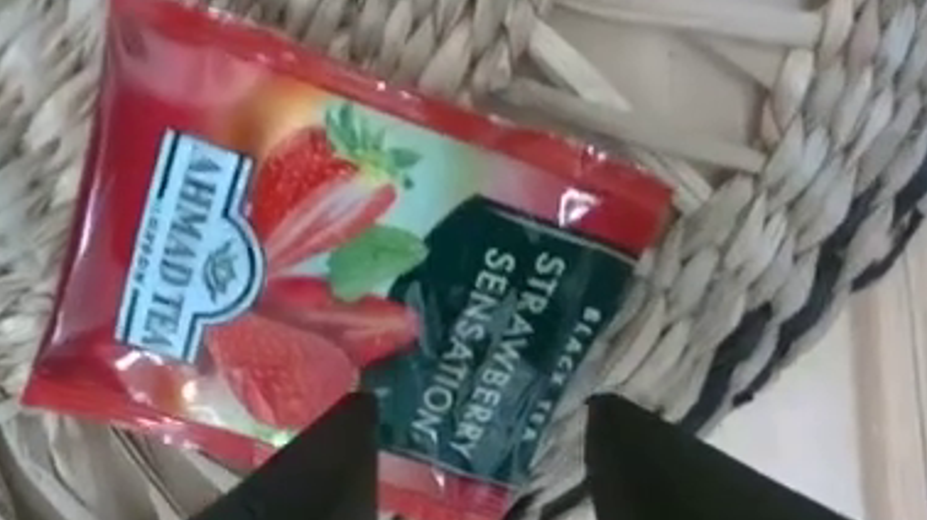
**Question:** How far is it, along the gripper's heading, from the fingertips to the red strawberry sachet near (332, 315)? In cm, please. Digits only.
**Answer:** 0.6

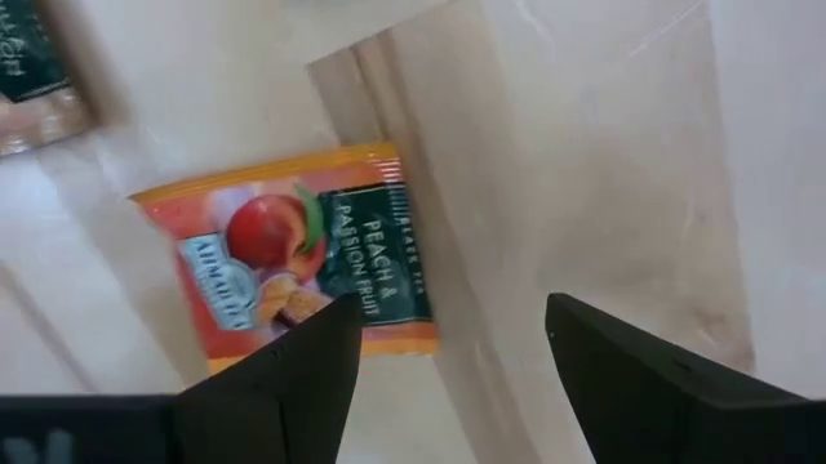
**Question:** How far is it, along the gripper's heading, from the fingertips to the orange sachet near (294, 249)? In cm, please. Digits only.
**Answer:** 1.1

